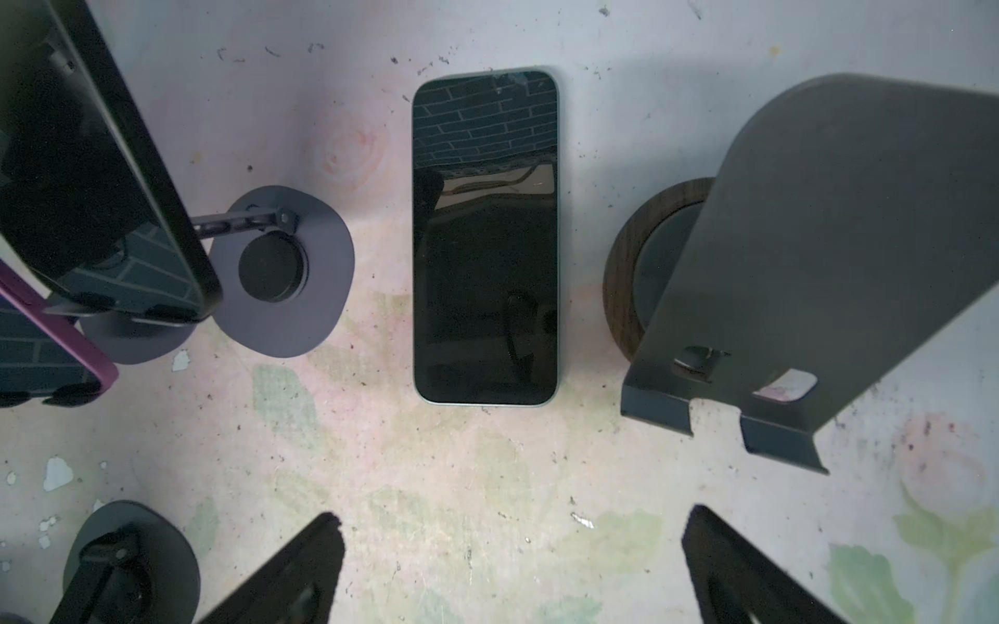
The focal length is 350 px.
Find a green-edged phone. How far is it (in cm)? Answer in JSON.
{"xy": [484, 238], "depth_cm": 16.9}
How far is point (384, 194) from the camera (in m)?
0.18
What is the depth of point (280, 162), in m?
0.19
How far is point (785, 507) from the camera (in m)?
0.16
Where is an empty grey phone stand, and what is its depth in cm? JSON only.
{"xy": [810, 243], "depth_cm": 8.7}
